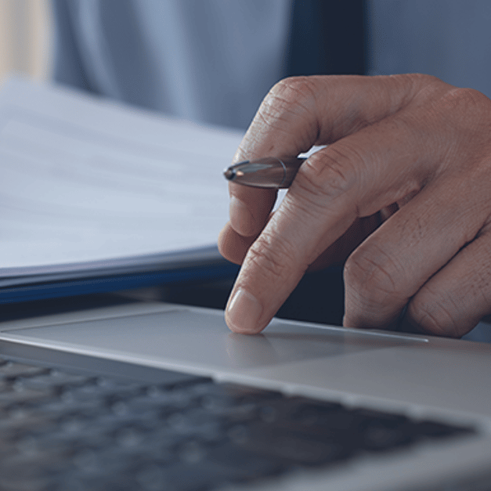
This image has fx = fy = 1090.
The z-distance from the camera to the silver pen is 36.1 centimetres.
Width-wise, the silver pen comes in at 1.0 centimetres.
